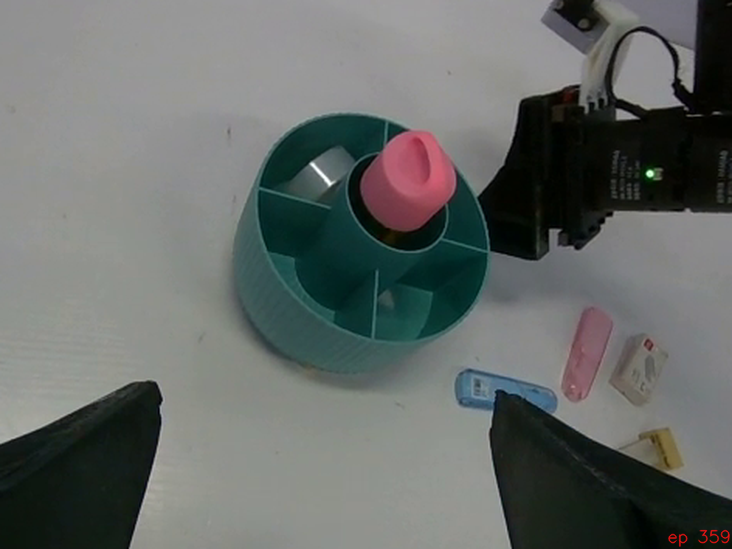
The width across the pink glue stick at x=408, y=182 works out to 4.8 cm.
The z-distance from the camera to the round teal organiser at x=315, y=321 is 32.3 cm.
